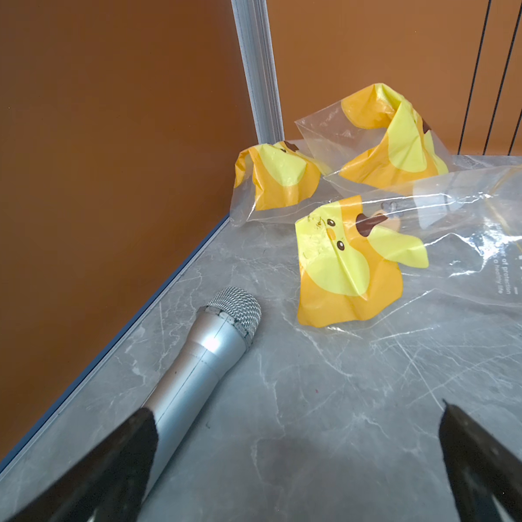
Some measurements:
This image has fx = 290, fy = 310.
Operator: how far do I still have to push forward to be even with the silver microphone at (206,353)
(1) 4.3 centimetres
(2) 2.1 centimetres
(3) 1.0 centimetres
(4) 8.8 centimetres
Robot: 4
Operator: am I lined up on the silver microphone at (206,353) to within 3.5 centimetres
(1) Yes
(2) No
Robot: 2
